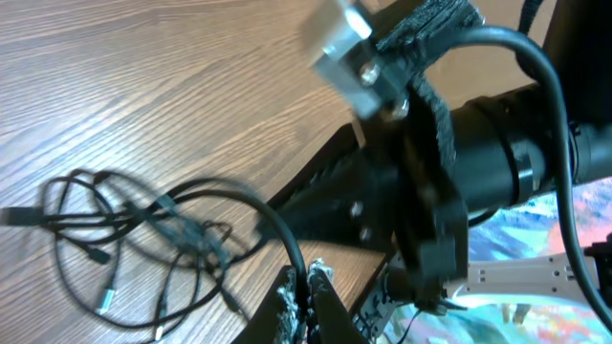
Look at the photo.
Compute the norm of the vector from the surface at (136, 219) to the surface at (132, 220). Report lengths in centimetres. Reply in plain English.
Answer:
The segment joining the surface at (136, 219) and the surface at (132, 220) has a length of 0.4 centimeters.
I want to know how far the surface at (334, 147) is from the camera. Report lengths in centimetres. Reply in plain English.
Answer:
From the viewpoint of this photo, the surface at (334, 147) is 17.2 centimeters away.
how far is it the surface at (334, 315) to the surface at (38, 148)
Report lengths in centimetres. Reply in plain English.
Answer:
Measured in 3D, the distance from the surface at (334, 315) to the surface at (38, 148) is 41.1 centimeters.
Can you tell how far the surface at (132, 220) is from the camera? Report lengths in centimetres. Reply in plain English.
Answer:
Along the camera's viewing axis, the surface at (132, 220) is 37.9 centimeters out.
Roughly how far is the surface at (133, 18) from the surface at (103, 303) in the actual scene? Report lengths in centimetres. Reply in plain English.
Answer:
Straight-line distance, the surface at (133, 18) to the surface at (103, 303): 37.6 centimeters.
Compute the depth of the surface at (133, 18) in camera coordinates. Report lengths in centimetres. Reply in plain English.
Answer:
In this image, the depth of the surface at (133, 18) is roughly 43.5 centimeters.
